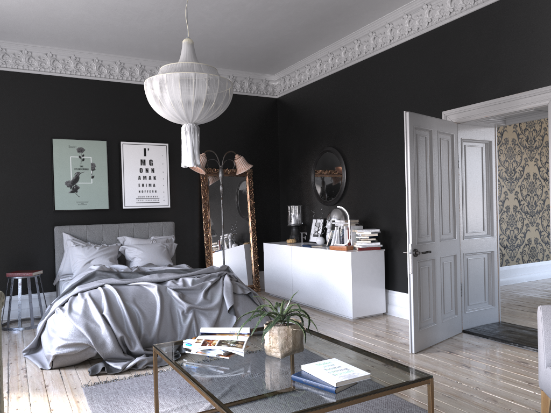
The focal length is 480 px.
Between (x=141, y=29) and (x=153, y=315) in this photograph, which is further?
(x=141, y=29)

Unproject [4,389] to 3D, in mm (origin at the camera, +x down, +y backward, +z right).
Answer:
(1465, -4036, -2292)

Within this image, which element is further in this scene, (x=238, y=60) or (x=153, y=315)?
(x=238, y=60)

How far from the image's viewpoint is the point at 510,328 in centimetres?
540

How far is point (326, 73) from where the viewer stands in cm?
749

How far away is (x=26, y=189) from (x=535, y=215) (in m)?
8.71

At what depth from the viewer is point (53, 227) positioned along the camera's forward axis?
7.05 m

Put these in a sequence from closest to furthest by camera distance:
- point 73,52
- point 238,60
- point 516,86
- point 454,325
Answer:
point 516,86 < point 454,325 < point 73,52 < point 238,60

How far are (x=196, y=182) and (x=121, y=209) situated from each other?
1333 mm

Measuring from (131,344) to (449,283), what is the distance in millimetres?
3399

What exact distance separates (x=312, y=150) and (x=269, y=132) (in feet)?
4.07

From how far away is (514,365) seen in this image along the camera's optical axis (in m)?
4.25

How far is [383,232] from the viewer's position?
648 centimetres

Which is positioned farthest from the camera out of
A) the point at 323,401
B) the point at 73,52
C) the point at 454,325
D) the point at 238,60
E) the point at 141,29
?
the point at 238,60

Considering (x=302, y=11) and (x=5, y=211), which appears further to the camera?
(x=5, y=211)

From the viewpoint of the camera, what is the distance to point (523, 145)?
873 cm

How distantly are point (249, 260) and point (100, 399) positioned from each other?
4.83 meters

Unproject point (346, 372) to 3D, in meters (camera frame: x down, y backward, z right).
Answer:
(0.79, -2.42, 0.36)

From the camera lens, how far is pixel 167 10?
19.0 ft

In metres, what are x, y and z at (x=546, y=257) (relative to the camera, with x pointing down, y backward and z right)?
(0.79, -9.09, 5.17)

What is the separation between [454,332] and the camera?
5.26 metres

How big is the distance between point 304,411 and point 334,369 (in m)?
0.42

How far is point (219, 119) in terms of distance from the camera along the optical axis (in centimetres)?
834
